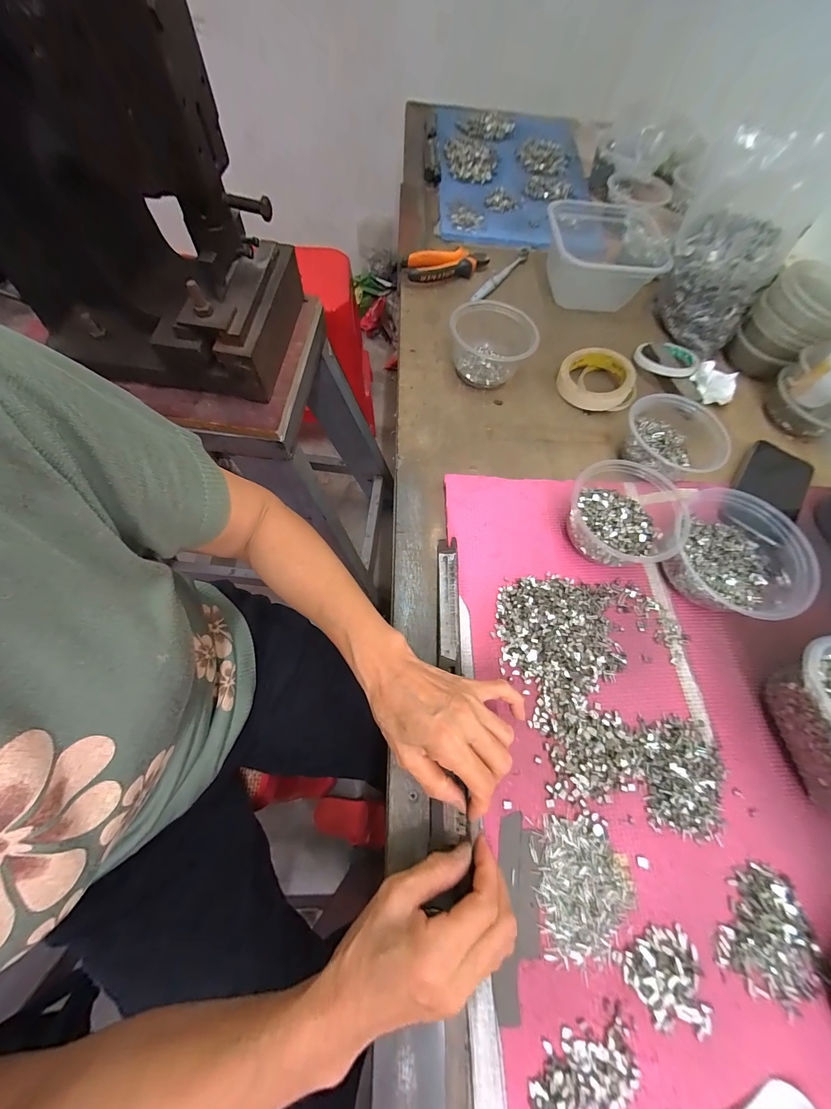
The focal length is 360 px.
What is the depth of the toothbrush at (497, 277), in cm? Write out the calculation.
Edges: (472, 302), (527, 249)
Real span across the line of sight ≈ 12.9 cm
Span in pixels = sqrt((527 - 472)^2 + (302 - 249)^2) = 76 px
Distance = focal length * real span / span in pixels = 360 * 12.9 / 76 = 61.1 cm
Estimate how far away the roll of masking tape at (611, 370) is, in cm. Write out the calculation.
Edges: (555, 380), (636, 380)
Real span across the line of sight ≈ 11.5 cm
Span in pixels = 636 - 555 = 81 px
Distance = focal length * real span / span in pixels = 360 * 11.5 / 81 = 51.1 cm
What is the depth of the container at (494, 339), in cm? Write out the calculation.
Edges: (450, 344), (539, 344)
Real span across the line of sight ≈ 12.3 cm
Span in pixels = 539 - 450 = 89 px
Distance = focal length * real span / span in pixels = 360 * 12.3 / 89 = 49.8 cm
